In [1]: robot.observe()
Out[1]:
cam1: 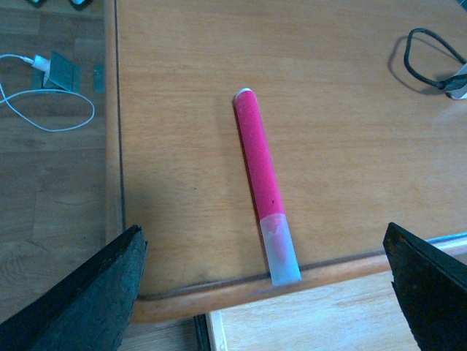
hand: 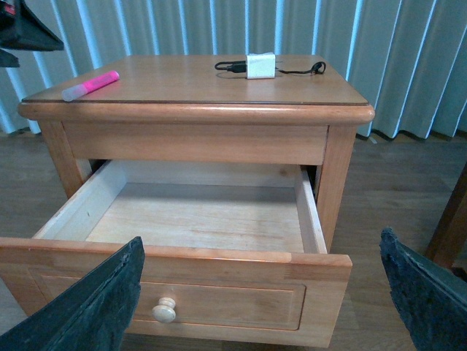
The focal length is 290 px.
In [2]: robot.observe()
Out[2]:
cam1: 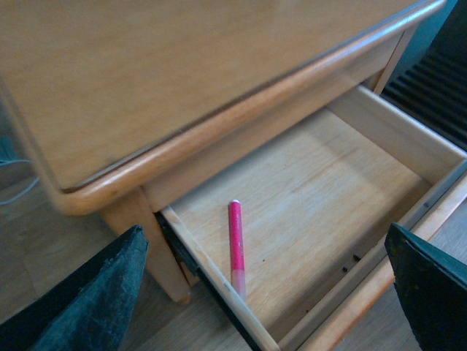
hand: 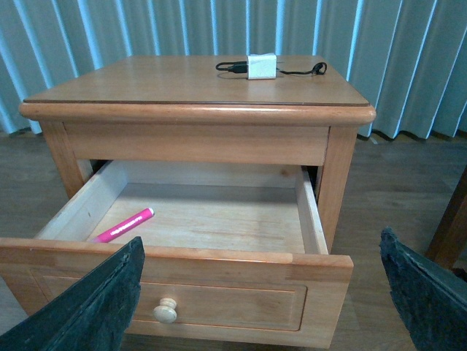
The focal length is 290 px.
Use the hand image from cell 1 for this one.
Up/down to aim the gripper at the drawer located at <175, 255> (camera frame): down
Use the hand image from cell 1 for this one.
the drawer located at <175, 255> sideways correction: left: 6 cm
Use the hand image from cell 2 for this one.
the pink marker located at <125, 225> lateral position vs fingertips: left: 18 cm
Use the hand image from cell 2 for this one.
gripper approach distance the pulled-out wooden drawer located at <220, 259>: 12 cm
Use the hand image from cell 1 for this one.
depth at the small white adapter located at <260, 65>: 49 cm
